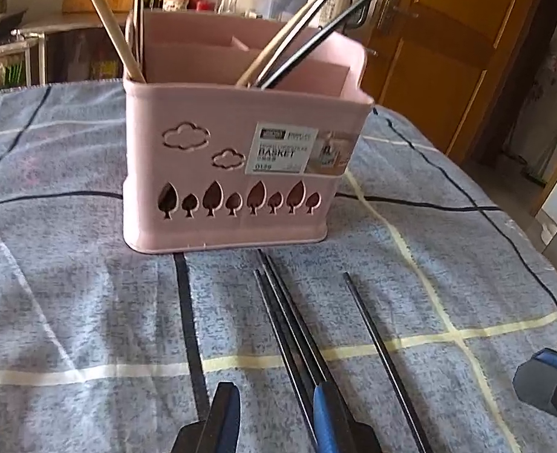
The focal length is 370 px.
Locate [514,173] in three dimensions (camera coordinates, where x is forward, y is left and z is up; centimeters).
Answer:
(304.3, -223.5, 60.7)

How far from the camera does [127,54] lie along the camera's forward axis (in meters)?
0.169

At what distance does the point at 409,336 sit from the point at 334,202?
0.451 feet

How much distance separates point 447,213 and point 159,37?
12.20 inches

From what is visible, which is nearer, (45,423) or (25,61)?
(45,423)

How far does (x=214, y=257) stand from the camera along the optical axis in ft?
0.758

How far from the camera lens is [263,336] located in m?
0.192

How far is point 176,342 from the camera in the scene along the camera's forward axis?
17.8 cm

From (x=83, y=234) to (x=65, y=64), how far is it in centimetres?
135.2

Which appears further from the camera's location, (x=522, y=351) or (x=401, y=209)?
(x=401, y=209)

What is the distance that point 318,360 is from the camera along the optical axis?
185 mm

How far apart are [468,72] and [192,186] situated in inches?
67.27

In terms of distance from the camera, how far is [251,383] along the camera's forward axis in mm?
168

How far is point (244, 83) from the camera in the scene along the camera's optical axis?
0.218 m

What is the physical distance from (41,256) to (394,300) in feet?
0.761

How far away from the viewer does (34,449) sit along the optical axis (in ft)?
0.372

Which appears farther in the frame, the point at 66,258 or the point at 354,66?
the point at 354,66

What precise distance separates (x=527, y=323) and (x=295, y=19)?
0.287 metres

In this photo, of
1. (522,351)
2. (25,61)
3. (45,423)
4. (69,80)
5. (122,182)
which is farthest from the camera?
(69,80)

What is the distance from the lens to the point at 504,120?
2.729 meters

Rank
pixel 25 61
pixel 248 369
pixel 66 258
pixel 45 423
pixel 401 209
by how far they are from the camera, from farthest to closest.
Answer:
pixel 25 61 > pixel 401 209 > pixel 66 258 > pixel 248 369 > pixel 45 423

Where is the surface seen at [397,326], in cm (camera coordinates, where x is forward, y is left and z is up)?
(21.9, -7.5, -6.1)

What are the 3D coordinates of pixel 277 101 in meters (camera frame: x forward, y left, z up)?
(0.195, 0.000, 0.069)
